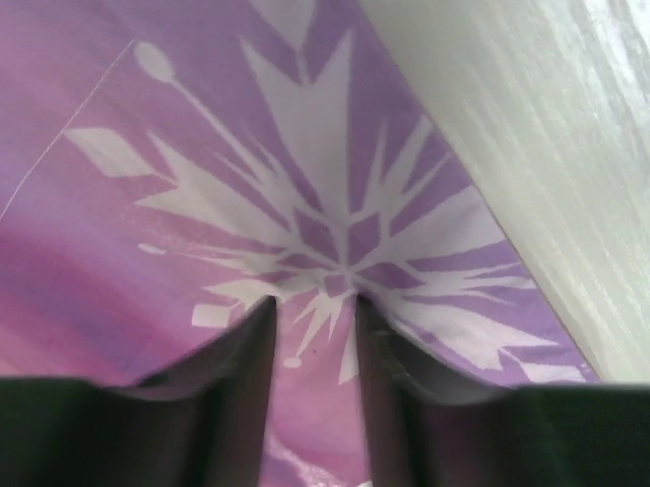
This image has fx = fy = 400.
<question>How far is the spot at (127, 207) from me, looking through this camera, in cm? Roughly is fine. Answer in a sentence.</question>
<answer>The distance between the camera and the spot at (127, 207) comes out to 14 centimeters.</answer>
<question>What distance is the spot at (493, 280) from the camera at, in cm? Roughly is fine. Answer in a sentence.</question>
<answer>The camera sees the spot at (493, 280) at a depth of 12 centimeters.</answer>
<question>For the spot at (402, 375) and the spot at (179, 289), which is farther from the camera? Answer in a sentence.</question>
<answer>For the spot at (402, 375) versus the spot at (179, 289), the deeper object is the spot at (179, 289).</answer>
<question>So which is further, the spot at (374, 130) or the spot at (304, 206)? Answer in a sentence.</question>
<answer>For the spot at (374, 130) versus the spot at (304, 206), the deeper object is the spot at (304, 206).</answer>
